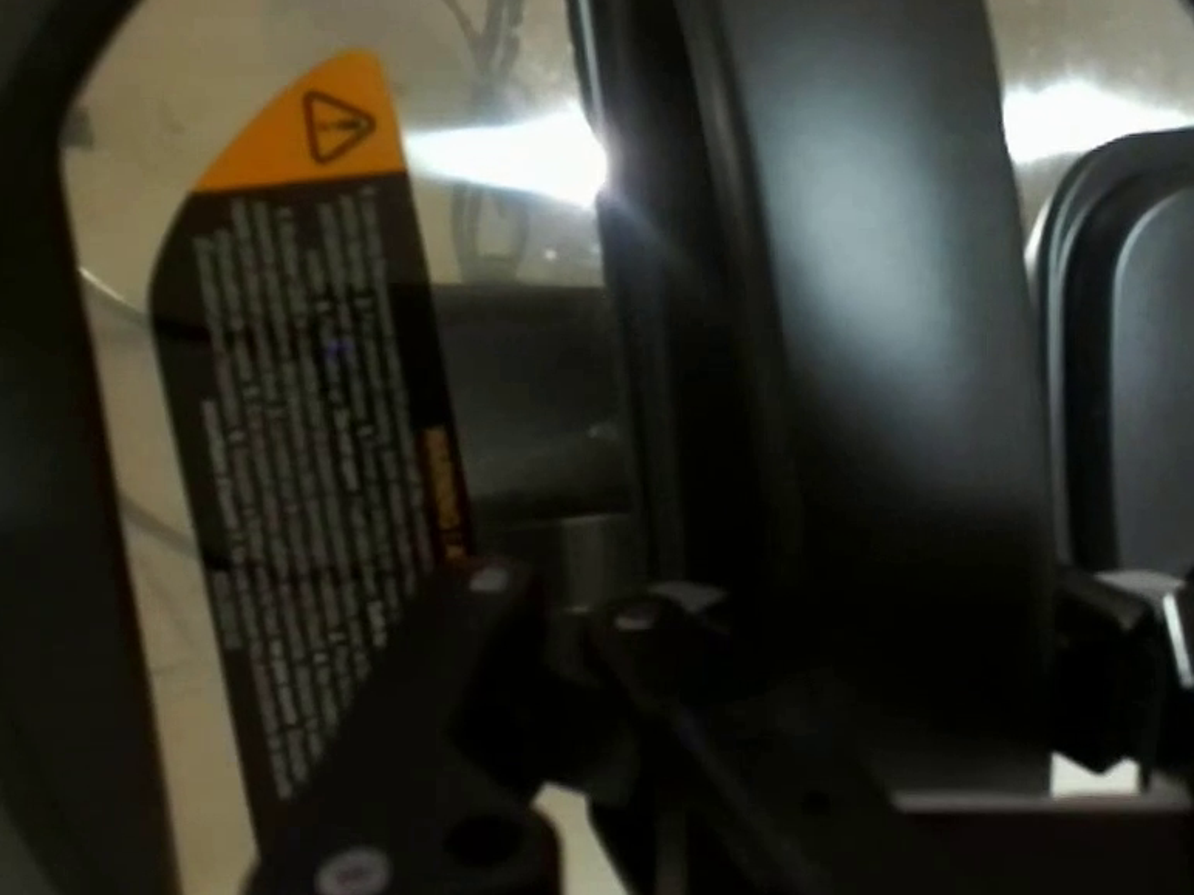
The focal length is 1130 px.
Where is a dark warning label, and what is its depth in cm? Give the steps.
Pixel: (288, 294)
Edges: (183, 469), (452, 418)
Size in the image = sqrt((452 - 183)^2 + (469 - 418)^2) = 274 px
Actual size: about 3.5 cm
Distance from the camera = focal length * actual size / size in the image = 1130 * 3.5 / 274 = 14.4 cm
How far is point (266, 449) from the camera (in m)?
0.145
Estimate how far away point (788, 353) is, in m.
0.117
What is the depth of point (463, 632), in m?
0.119
